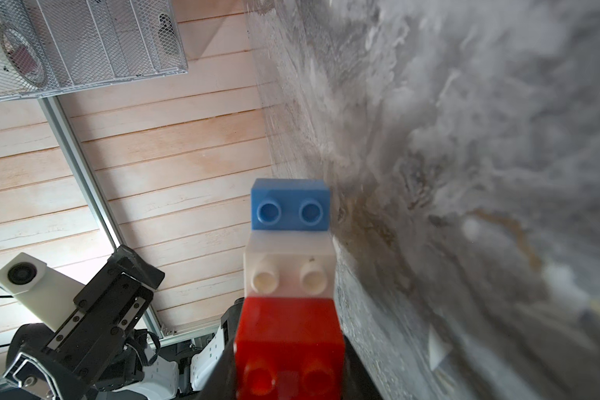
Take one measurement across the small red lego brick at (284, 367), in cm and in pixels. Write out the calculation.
Actual size: about 3.0 cm
Opposite edges: (236, 366), (342, 369)
Apparent size = sqrt((342 - 236)^2 + (369 - 366)^2) = 106 px
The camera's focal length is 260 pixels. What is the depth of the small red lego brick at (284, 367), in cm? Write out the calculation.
Distance = focal length * actual size / apparent size = 260 * 3.0 / 106 = 7.4 cm
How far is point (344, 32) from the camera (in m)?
0.101
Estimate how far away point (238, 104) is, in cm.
59.9
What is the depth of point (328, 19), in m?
0.112
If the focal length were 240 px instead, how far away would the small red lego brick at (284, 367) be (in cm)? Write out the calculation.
Distance = focal length * actual size / apparent size = 240 * 3.0 / 106 = 6.8 cm
